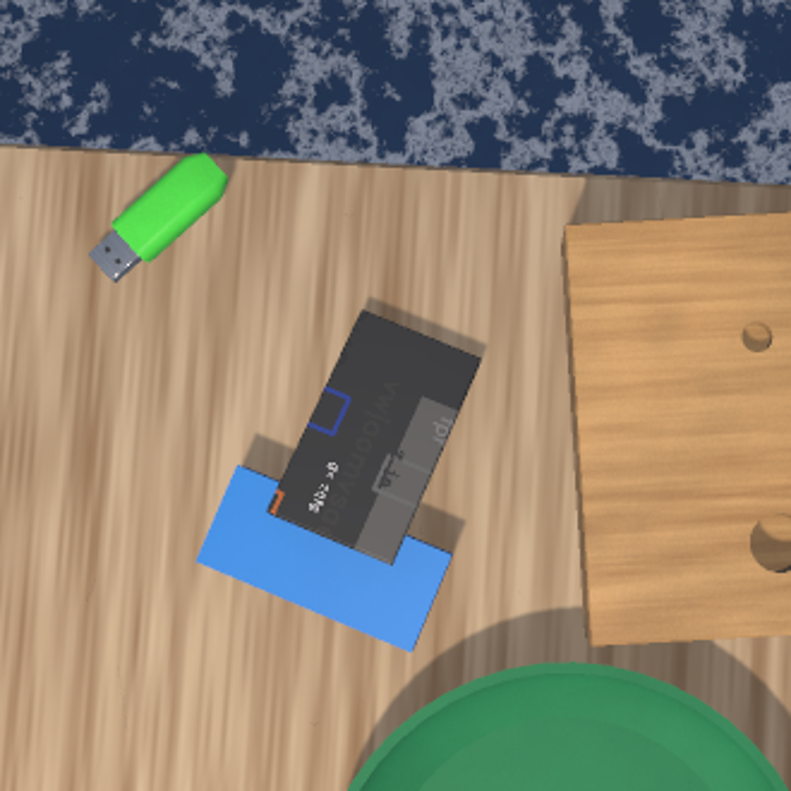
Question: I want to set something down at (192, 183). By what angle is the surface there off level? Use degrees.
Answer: 2°

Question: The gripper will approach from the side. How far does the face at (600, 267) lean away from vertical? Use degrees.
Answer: 90°

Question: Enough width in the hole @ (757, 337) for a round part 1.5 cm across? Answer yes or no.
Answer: No

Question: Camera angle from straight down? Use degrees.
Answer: 8°

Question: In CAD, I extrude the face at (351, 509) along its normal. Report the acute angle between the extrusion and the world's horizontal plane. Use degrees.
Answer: 79°

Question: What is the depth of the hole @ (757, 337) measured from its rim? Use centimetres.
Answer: 0.5 cm

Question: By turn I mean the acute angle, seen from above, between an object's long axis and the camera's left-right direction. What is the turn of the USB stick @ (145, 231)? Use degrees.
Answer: 42°

